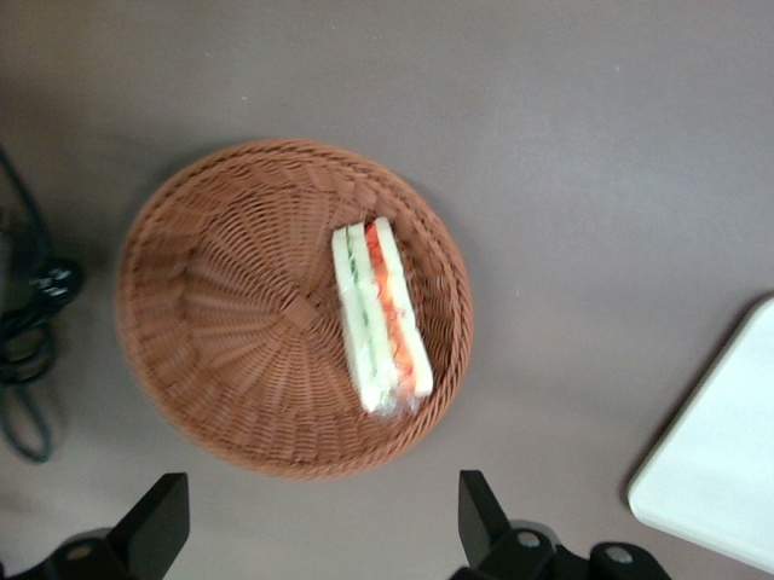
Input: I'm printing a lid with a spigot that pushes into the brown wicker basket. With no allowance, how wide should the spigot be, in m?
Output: 0.27
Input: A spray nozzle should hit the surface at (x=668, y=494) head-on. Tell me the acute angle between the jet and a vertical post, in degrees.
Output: 1
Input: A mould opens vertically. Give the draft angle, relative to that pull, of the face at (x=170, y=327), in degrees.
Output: 43
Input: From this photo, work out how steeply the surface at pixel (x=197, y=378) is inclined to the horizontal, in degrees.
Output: 47
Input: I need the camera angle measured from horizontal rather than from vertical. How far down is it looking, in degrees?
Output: 74
